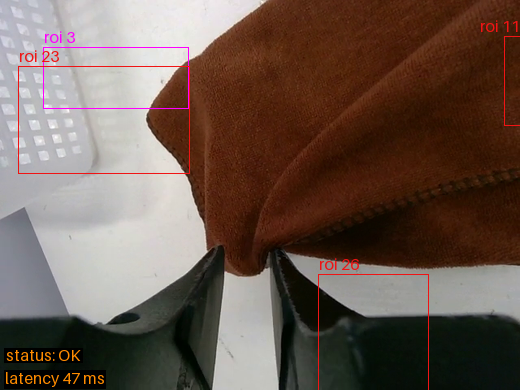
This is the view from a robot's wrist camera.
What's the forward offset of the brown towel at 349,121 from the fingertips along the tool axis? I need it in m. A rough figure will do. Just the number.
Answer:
0.03
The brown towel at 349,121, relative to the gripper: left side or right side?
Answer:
right
